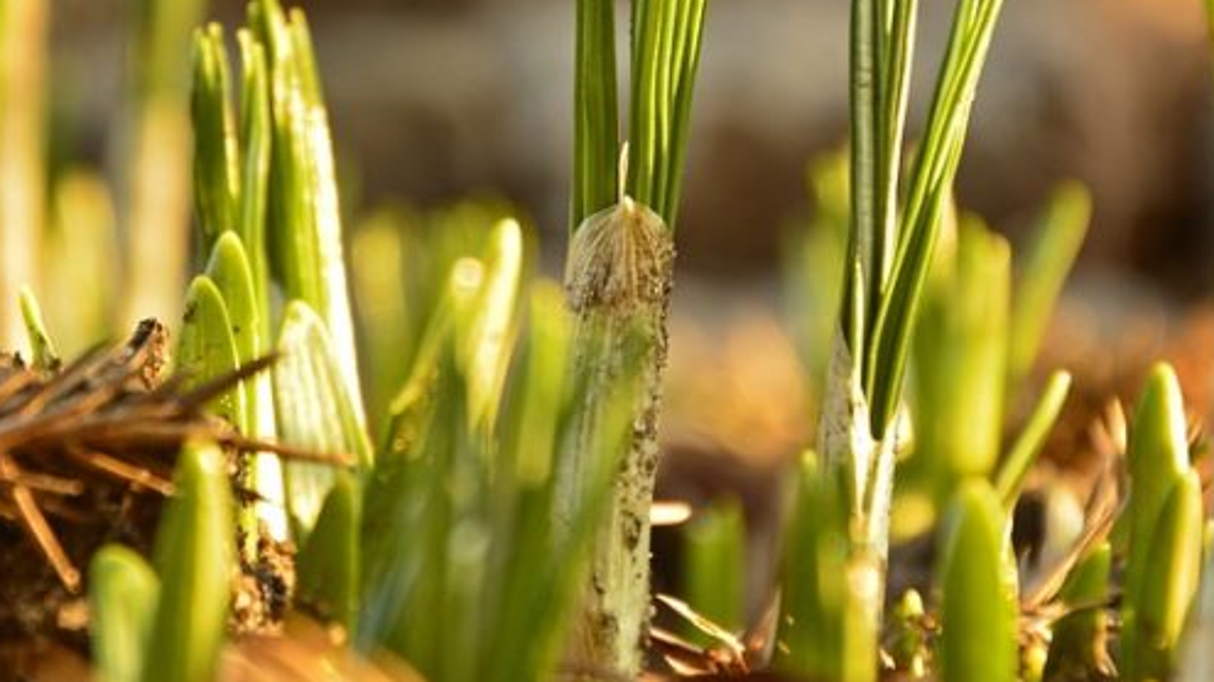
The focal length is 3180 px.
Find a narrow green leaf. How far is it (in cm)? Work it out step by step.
Location: (1151, 472)
Edges: (1126, 629), (1168, 364)
Size in pixels = sqrt((1168 - 1126)^2 + (629 - 364)^2) = 268 px
Real size: about 2.0 cm
Distance from the camera = focal length * real size / size in pixels = 3180 * 2.0 / 268 = 23.7 cm
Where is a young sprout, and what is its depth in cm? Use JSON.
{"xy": [658, 87], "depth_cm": 23.4}
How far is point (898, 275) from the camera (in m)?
0.237
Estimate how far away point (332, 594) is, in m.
0.230
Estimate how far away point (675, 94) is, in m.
0.235
